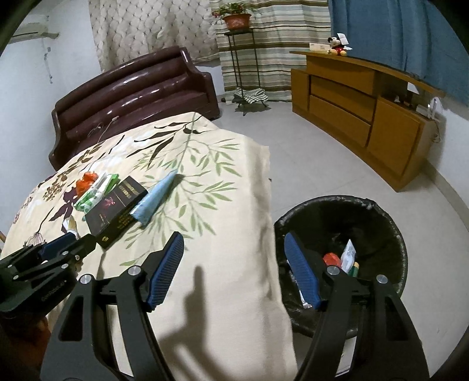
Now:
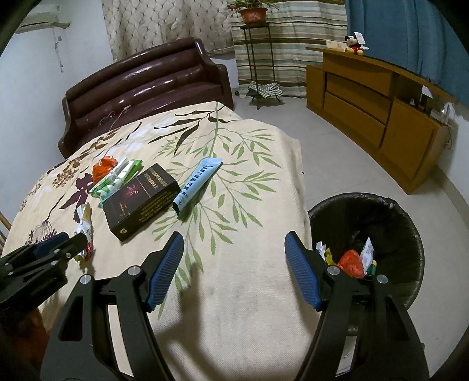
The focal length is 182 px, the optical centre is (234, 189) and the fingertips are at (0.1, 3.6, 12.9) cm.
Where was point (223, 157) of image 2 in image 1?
[188, 169]
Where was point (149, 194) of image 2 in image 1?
[124, 203]
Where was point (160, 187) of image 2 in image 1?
[133, 196]
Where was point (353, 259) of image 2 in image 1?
[330, 262]
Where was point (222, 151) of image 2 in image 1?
[189, 163]
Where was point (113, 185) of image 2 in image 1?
[95, 199]
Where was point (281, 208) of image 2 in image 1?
[235, 216]
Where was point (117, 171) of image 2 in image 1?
[98, 186]
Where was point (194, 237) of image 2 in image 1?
[157, 245]
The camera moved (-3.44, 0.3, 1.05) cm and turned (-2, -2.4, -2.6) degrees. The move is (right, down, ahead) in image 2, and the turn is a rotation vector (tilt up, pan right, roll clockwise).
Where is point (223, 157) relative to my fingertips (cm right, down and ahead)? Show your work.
Match in image 1: (188, 169)
Lens distortion: small
With the camera's turn undone = (188, 169) rotated by (2, 2.4, 2.6) degrees = (197, 161)
Shift in x = 197 - 223 = -26 px
Pixels from centre = 197 - 234 = -37 px
Depth = (focal length * move right - pixels from centre * move ahead) / shift = (182 * (-3.44) - (-37) * 1.05) / (-26) = (-626.08 - (-38.85)) / (-26) = -587.23 / (-26) = 22.6 cm
Right of the camera = (x - centre x) * depth / focal length = (223 - 234) * 22.6 / 182 = -1.4 cm
Down from the camera = (y - centre y) * depth / focal length = (157 - 189) * 22.6 / 182 = -4.0 cm
Offset = (right, down, depth) - fingertips = (-1.4, -4.0, 22.6) - (0.1, 3.6, 12.9) = (-1.5, -7.6, 9.7) cm
Between the fingers? no
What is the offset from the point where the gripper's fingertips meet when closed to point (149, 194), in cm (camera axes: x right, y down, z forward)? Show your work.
Match in image 1: (124, 203)
Lens distortion: too large to triangulate
Depth by eye: about 16.8 cm
Right of the camera: about -8.5 cm
Down from the camera: about 0.5 cm
Offset = (right, down, depth) - fingertips = (-8.5, 0.5, 16.8) - (0.1, 3.6, 12.9) = (-8.6, -3.1, 3.9) cm
Between the fingers? no
